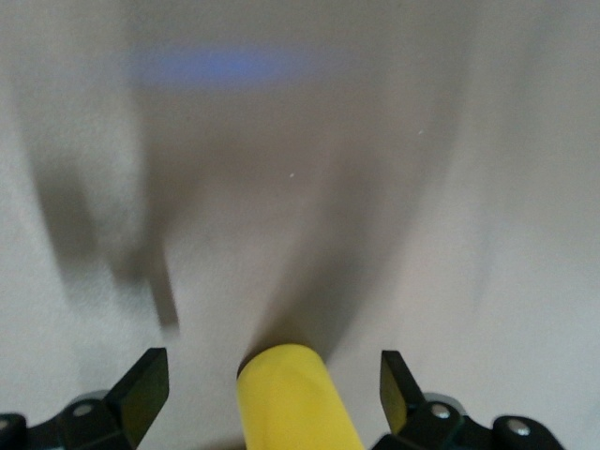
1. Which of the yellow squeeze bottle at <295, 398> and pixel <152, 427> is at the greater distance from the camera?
Pixel <152, 427>
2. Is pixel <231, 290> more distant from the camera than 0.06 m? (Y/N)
Y
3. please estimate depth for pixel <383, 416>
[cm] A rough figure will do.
24 cm
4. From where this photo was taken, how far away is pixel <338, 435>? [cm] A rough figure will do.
14 cm
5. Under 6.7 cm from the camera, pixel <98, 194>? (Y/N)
N
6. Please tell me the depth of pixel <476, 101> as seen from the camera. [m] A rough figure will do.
0.15 m
